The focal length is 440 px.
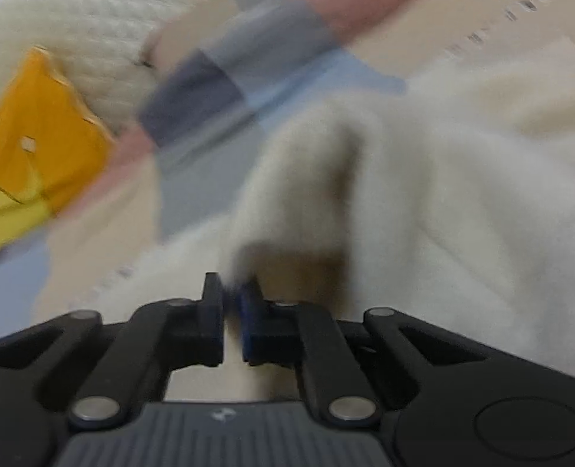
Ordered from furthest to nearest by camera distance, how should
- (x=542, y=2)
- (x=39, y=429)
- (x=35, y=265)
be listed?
1. (x=35, y=265)
2. (x=542, y=2)
3. (x=39, y=429)

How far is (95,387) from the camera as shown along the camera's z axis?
0.06m

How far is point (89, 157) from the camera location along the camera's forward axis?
0.83m

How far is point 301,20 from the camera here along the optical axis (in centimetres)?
58.8

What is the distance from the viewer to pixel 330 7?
0.58m

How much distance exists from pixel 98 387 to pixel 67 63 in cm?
101.4

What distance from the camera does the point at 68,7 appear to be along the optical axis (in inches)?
31.58

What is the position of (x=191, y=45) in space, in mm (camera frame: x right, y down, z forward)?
(-178, -355, 761)

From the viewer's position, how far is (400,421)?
58 mm

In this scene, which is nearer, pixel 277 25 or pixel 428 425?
pixel 428 425

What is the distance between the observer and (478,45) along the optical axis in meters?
0.41

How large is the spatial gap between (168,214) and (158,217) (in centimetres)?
2.2

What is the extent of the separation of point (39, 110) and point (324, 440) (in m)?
0.96

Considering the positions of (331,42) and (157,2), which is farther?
(157,2)

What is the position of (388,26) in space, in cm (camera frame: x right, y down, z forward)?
(15.0, -28.4, 55.6)

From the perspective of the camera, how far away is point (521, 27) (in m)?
0.39

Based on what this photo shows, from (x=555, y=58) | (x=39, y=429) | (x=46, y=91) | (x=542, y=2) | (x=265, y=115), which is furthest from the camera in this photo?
(x=46, y=91)

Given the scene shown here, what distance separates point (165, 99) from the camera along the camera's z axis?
2.174ft

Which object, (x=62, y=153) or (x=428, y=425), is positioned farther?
(x=62, y=153)

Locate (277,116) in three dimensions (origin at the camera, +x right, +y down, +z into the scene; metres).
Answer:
(-0.012, -0.150, 0.550)

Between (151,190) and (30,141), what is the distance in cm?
43.5

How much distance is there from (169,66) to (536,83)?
68.7 cm

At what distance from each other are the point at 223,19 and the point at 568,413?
0.84 meters
